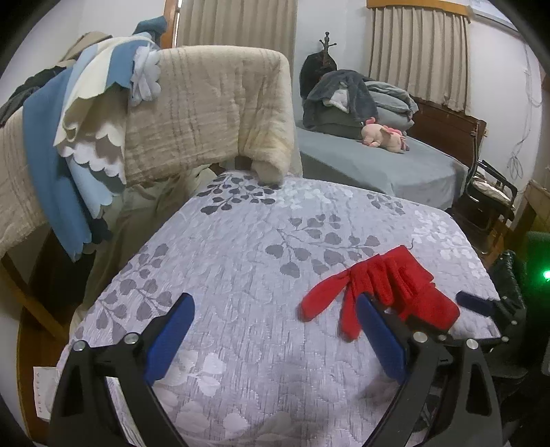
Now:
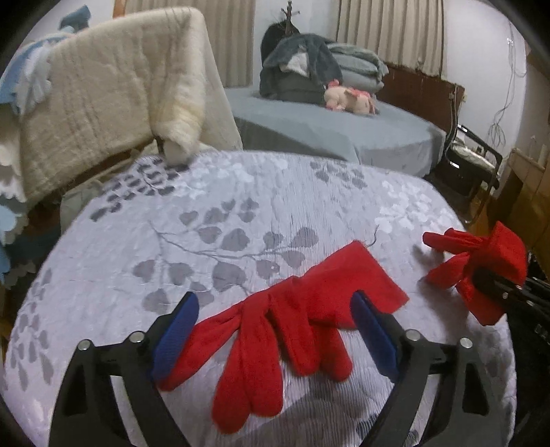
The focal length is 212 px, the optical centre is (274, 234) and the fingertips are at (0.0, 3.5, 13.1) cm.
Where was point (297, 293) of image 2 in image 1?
[381, 263]
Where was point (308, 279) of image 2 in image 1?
[384, 258]
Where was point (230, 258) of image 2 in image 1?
[332, 248]
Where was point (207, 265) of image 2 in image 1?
[319, 250]
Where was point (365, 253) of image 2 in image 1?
[408, 252]
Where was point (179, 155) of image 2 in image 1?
[273, 177]
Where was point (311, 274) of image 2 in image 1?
[382, 258]
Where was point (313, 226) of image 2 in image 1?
[375, 235]
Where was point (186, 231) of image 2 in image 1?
[297, 230]
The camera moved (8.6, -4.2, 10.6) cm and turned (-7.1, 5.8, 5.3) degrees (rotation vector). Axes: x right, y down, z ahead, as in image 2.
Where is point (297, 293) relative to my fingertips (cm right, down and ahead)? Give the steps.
In image 1: (381, 263)
Lens distortion: large, but it mostly cancels out here
With the camera's turn undone = (381, 263) rotated by (7.1, -5.8, -5.3) degrees = (356, 227)
Shift in y = 227 − 293 = -66 px
Pixels from centre = 227 − 234 = -7 px
Depth = (focal length × move down − pixels from centre × move ahead) ÷ shift = (212 × (-4.2) − (-7) × 10.6) ÷ (-66) = (-890.4 − (-74.2)) ÷ (-66) = -816.2 ÷ (-66) = 12.4 cm
Right of the camera ≈ 1.4 cm
Down from the camera ≈ 3.6 cm
Offset = (right, down, depth) − fingertips = (1.4, 3.6, 12.4) − (0.0, 3.5, 13.1) = (1.4, 0.1, -0.7) cm
Would the fingertips close on that exact spot? yes
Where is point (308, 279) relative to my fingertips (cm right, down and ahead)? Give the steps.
In image 1: (384, 258)
Lens distortion: large, but it mostly cancels out here
With the camera's turn undone = (384, 258) rotated by (7.1, -5.8, -5.3) degrees = (358, 222)
Shift in y = 222 − 279 = -57 px
Pixels from centre = 222 − 234 = -12 px
Depth = (focal length × move down − pixels from centre × move ahead) ÷ shift = (212 × (-4.2) − (-12) × 10.6) ÷ (-57) = (-890.4 − (-127.2)) ÷ (-57) = -763.2 ÷ (-57) = 13.4 cm
Right of the camera ≈ 2.2 cm
Down from the camera ≈ 3.0 cm
Offset = (right, down, depth) − fingertips = (2.2, 3.0, 13.4) − (0.0, 3.5, 13.1) = (2.2, -0.5, 0.3) cm
Would the fingertips close on that exact spot? maybe
